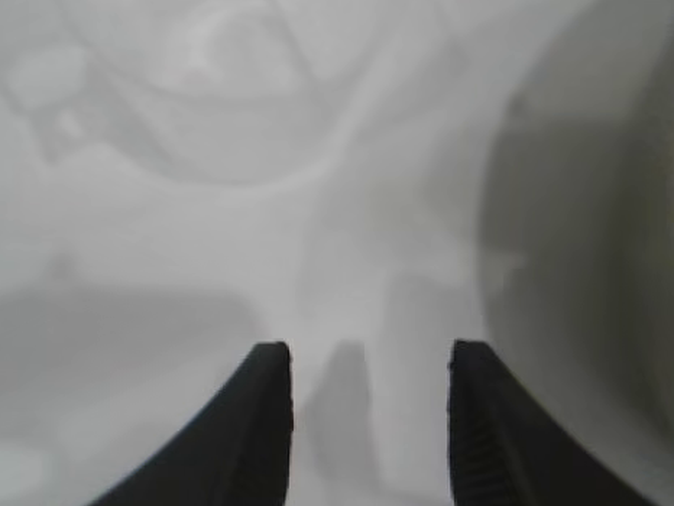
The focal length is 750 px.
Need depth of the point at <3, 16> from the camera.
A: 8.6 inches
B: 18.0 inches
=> A
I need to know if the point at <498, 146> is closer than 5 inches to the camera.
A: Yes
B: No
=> B
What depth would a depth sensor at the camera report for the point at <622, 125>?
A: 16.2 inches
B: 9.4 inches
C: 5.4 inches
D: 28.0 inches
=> B
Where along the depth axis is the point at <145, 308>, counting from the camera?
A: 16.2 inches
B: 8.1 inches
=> B
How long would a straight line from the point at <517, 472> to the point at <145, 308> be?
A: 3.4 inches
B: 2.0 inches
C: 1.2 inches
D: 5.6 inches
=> D
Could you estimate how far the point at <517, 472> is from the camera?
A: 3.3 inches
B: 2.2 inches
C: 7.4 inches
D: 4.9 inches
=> A
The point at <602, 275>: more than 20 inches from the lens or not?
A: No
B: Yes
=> A
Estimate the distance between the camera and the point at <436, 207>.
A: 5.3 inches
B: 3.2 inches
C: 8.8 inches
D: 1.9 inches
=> C
